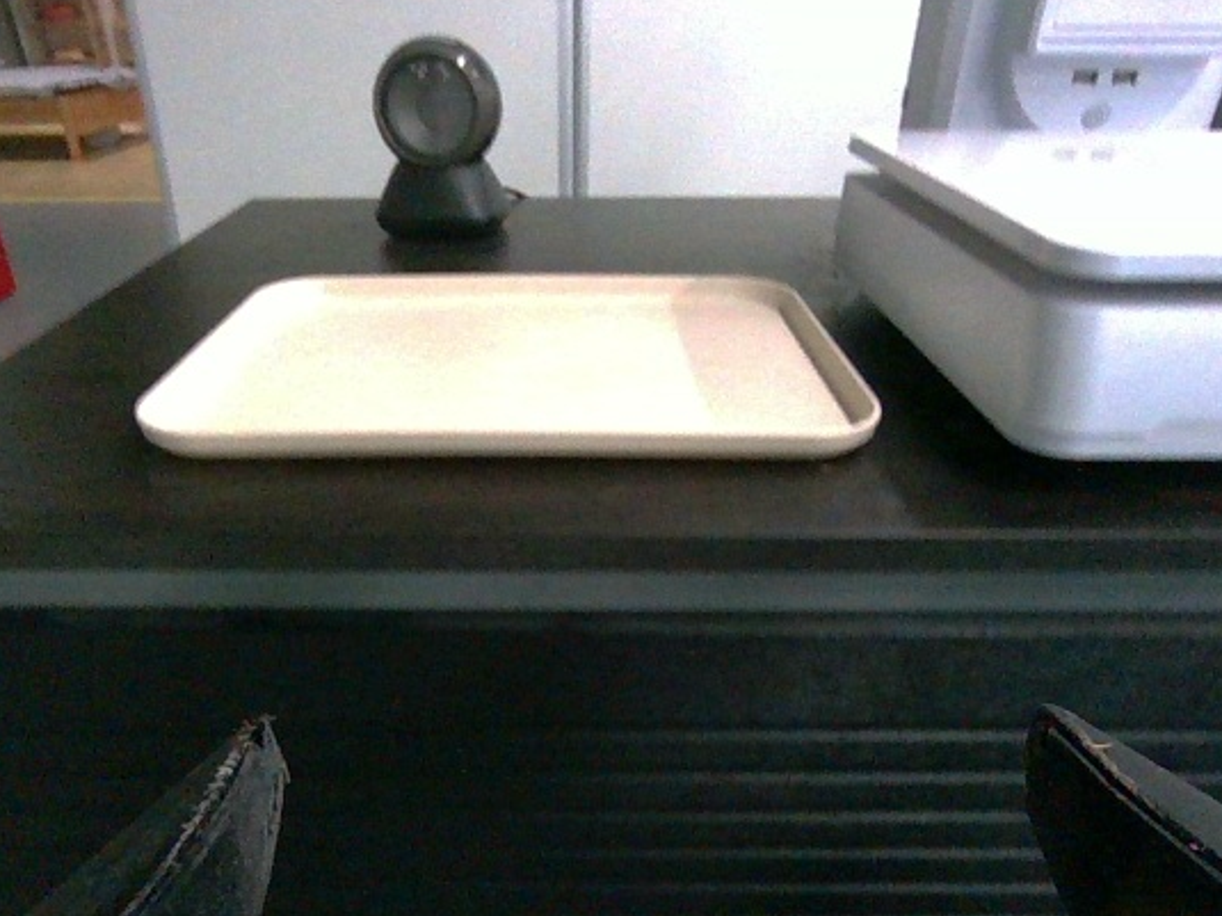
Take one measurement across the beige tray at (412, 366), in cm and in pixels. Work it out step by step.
Actual size ≈ 31.3 cm
Opposite edges: (174, 366), (850, 366)
Size in the image = 850 − 174 = 676 px
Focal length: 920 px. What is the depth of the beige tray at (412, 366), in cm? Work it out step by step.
Depth = focal length × actual size / size in the image = 920 × 31.3 / 676 = 42.6 cm
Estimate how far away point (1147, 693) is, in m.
0.343
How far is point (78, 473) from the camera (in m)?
0.366
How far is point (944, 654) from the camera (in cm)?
33.9
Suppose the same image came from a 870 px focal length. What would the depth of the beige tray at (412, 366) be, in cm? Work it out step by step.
Depth = focal length × actual size / size in the image = 870 × 31.3 / 676 = 40.3 cm
